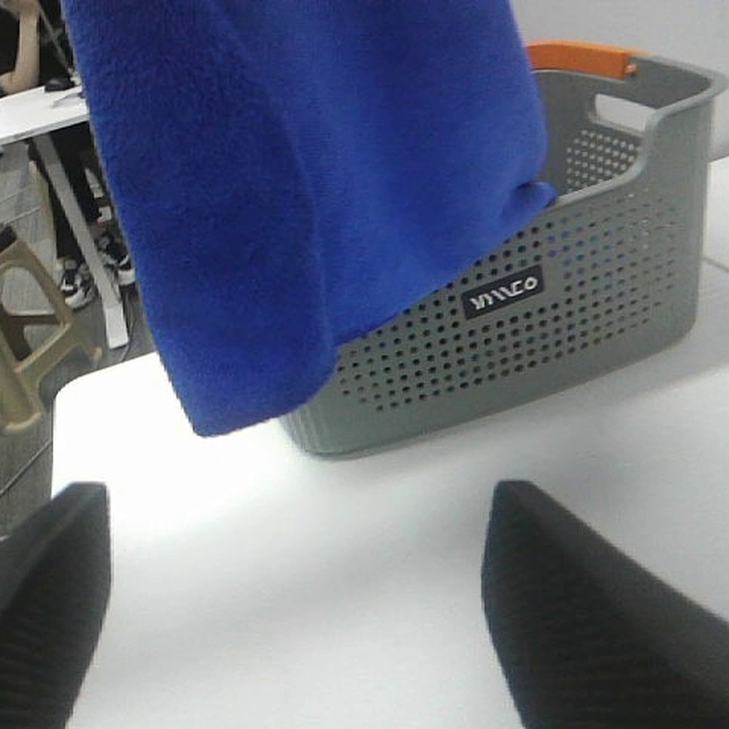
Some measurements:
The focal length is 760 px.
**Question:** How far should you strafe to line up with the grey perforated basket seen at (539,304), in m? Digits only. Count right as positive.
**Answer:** 0.167

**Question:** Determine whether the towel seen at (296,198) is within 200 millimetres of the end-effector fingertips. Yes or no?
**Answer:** Yes

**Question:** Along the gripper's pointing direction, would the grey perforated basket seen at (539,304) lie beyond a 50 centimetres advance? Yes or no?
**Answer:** No

